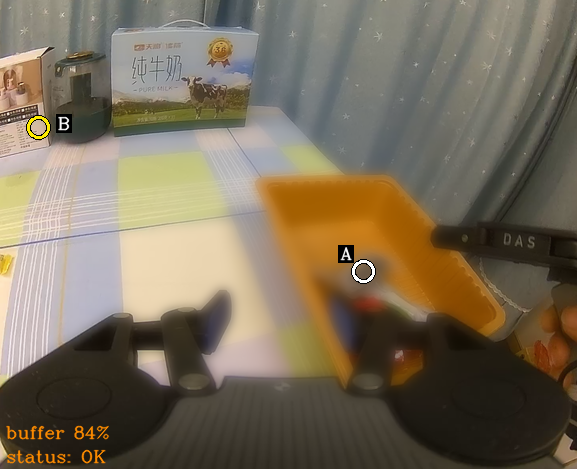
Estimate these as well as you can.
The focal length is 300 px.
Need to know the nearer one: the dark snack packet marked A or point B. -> dark snack packet marked A
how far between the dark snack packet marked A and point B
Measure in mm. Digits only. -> 598
